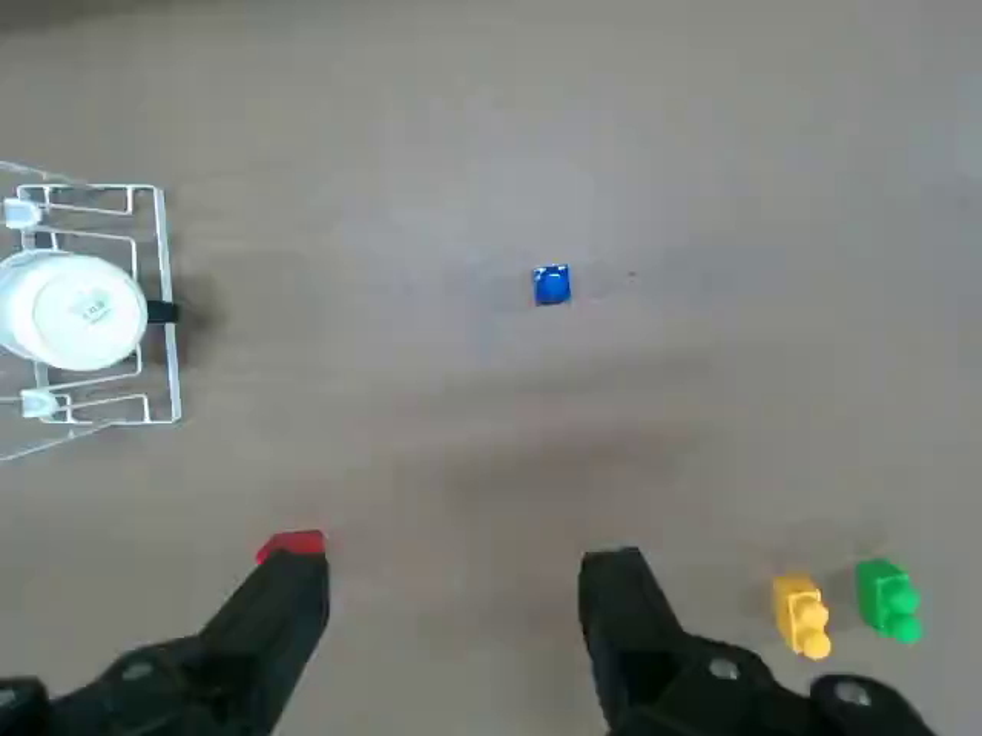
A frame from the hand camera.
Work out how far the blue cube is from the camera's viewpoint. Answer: From where the picture was taken, the blue cube is about 0.531 m away.
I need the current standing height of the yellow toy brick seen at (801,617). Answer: The yellow toy brick seen at (801,617) rises 0.052 m from the table.
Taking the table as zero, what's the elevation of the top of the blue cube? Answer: Measured up from the table, the highest point of the blue cube is at 0.039 m.
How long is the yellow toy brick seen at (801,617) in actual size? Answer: Judging from the image, the yellow toy brick seen at (801,617) is about 0.075 m long.
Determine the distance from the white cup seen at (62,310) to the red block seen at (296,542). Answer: The Euclidean distance from the white cup seen at (62,310) to the red block seen at (296,542) measures 0.290 m.
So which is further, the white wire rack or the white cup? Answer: Of the white wire rack and the white cup, the more remote from the camera is the white wire rack.
